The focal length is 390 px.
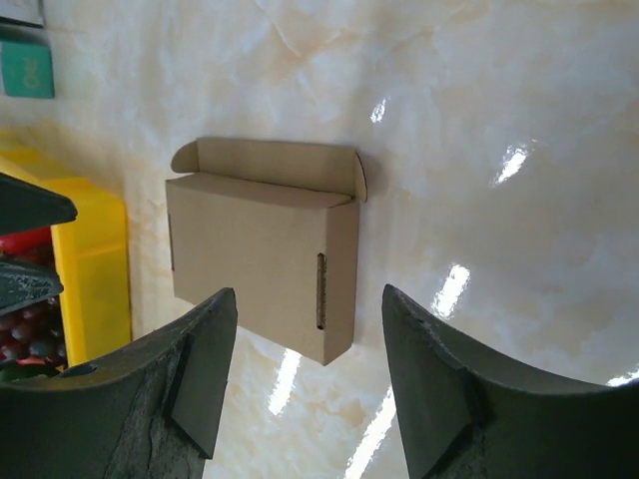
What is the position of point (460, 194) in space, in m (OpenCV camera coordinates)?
(0.059, -0.020, 0.164)

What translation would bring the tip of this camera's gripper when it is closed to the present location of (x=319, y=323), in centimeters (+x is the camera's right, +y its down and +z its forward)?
(0.3, 2.0, 4.5)

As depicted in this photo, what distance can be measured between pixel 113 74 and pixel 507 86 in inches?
11.79

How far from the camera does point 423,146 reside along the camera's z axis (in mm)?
169

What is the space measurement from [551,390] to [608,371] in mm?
114

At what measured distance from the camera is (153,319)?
36.3cm

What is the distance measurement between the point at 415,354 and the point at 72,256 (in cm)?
30.3

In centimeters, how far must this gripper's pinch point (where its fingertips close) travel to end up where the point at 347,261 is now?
5.2

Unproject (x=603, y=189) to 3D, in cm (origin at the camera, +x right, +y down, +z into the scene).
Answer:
(9.8, -1.8, 13.3)

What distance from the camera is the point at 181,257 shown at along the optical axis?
0.841 feet

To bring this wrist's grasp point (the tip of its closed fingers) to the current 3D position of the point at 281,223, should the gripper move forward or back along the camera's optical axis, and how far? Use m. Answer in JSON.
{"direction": "forward", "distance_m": 0.045}

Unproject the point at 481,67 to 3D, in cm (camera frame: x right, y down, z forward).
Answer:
(6.2, -6.7, 14.8)

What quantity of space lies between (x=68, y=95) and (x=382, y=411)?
394 millimetres

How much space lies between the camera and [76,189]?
34.5cm

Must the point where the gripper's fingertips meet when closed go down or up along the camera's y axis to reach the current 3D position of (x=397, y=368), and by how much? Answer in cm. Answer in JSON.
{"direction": "down", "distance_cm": 1.9}

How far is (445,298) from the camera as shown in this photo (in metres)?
0.178

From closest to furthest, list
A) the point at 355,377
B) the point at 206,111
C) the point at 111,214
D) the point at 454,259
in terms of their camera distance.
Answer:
1. the point at 454,259
2. the point at 355,377
3. the point at 206,111
4. the point at 111,214

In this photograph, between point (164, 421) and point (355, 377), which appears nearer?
point (164, 421)

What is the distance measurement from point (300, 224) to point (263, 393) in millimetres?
156

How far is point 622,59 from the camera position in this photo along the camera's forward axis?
123 mm

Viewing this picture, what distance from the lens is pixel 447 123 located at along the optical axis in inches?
6.31

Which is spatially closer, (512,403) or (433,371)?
(512,403)

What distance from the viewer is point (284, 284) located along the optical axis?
201 millimetres

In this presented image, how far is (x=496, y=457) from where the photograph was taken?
61 mm

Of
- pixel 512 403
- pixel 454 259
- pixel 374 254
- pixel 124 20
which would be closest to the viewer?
pixel 512 403

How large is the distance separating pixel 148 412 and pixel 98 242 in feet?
1.000
